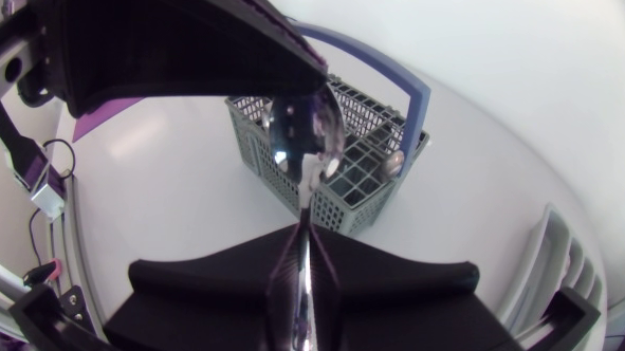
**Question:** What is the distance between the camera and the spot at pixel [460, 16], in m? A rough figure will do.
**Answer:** About 0.42 metres

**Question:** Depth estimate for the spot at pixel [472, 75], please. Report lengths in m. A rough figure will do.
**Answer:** About 0.50 metres

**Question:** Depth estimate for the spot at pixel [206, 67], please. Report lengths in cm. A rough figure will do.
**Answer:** About 6 centimetres

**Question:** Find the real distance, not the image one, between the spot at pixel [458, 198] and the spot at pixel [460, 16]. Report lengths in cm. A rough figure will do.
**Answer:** About 46 centimetres

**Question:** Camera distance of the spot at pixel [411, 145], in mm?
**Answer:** About 194 millimetres

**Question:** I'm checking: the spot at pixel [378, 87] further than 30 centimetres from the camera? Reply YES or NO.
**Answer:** YES

